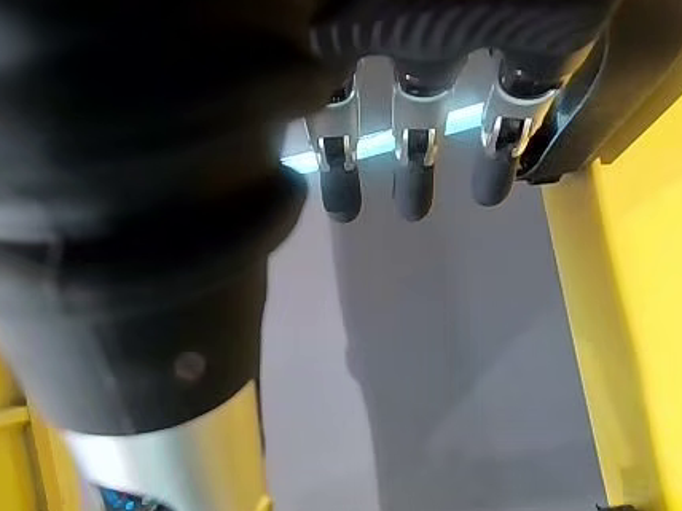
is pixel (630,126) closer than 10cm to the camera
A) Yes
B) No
B) No
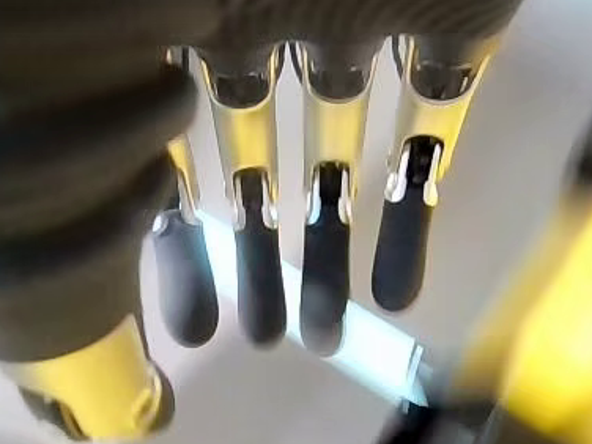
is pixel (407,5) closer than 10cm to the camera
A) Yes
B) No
A) Yes
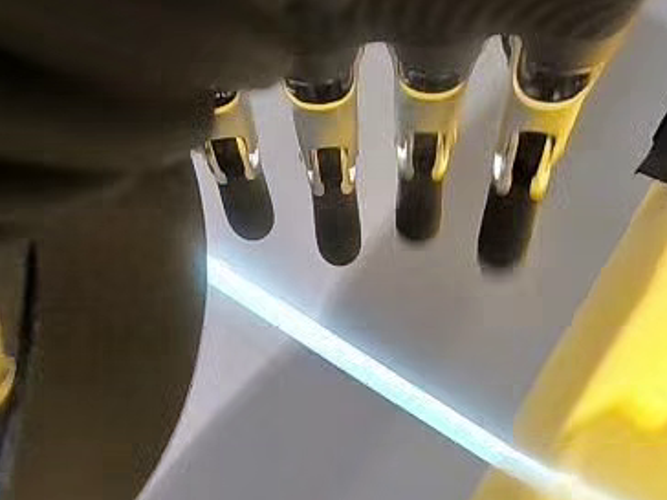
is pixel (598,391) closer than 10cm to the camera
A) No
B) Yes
A) No
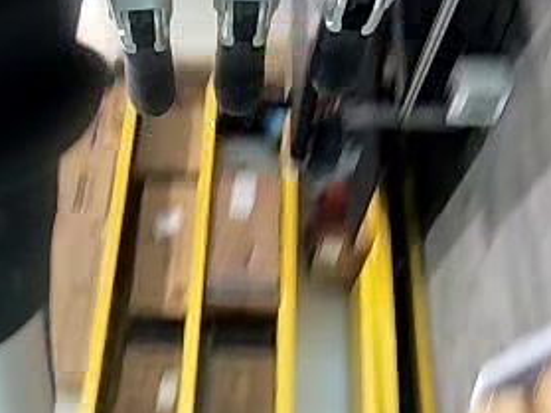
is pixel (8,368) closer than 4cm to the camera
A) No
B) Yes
A) No
